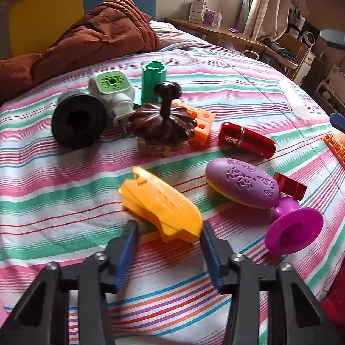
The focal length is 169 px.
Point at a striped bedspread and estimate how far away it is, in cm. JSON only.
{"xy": [31, 202], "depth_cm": 12.0}
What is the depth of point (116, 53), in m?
0.278
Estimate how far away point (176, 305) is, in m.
0.095
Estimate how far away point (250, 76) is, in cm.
32.6
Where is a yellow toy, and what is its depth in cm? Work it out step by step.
Location: (160, 204)
Endpoints: (123, 180), (199, 237)
Apparent size = √((199 − 123)² + (237 − 180)²) = 95 px
Real size ≈ 6.7 cm
Depth = focal length × real size / apparent size = 169 × 6.7 / 95 = 11.9 cm
